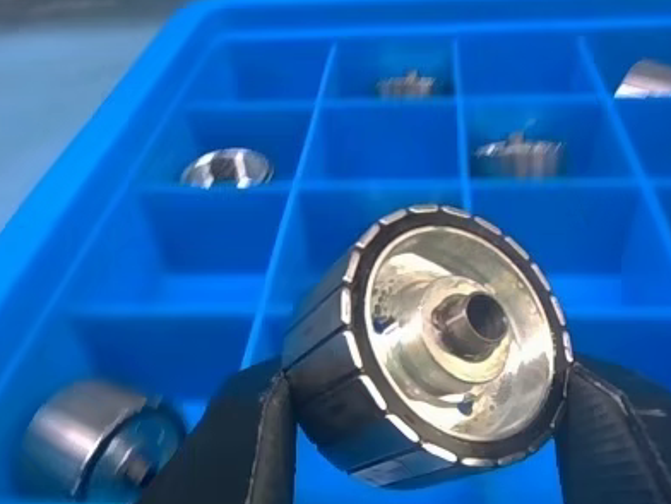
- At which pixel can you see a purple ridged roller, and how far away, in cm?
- Not found.
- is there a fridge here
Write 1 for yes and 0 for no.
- 0
